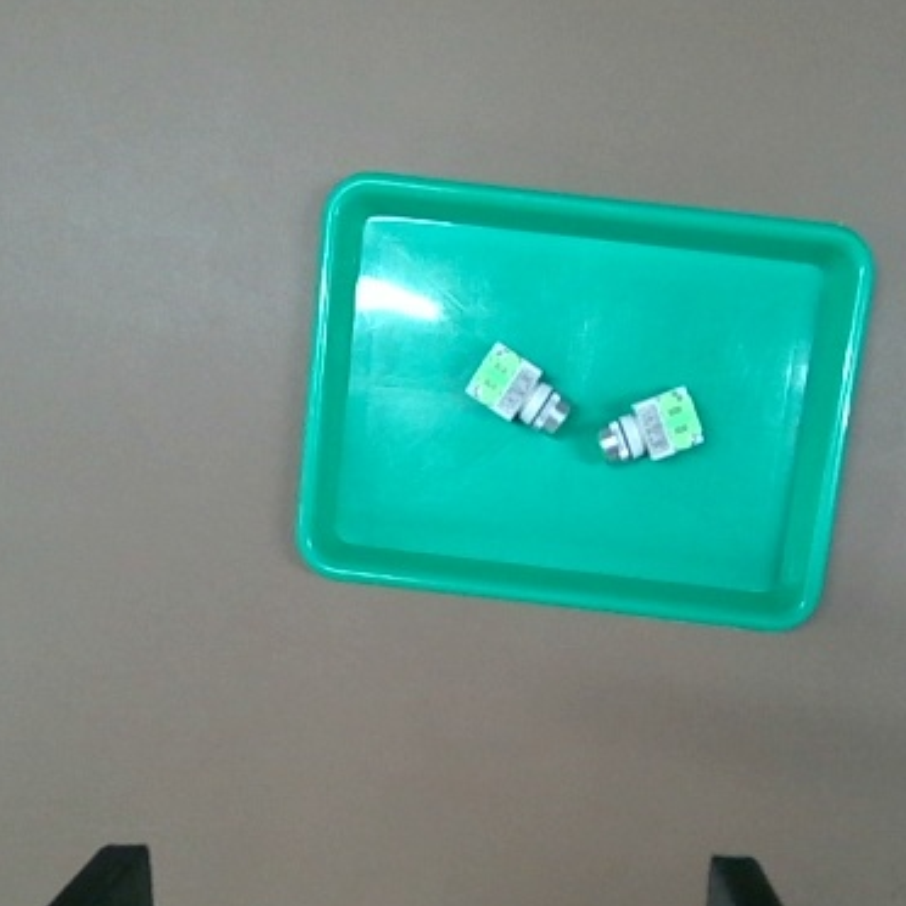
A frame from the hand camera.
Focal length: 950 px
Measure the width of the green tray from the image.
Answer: 340 mm
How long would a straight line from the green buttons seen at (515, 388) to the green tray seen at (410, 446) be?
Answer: 82 mm
